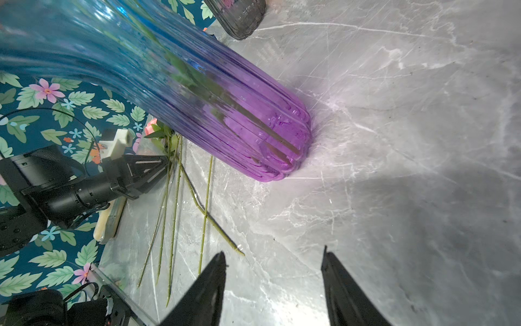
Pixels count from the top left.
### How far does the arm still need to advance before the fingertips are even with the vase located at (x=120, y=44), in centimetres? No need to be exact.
About 8cm, forward only.

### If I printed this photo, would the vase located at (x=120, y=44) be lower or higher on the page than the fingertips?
In the photo, the vase located at (x=120, y=44) appears higher than the fingertips.

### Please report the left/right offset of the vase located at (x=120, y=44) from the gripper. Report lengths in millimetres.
101mm to the left, approximately.

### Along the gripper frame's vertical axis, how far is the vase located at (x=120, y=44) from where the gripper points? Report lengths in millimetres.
Go 95mm up.

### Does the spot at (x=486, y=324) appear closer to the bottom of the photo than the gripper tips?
Yes.

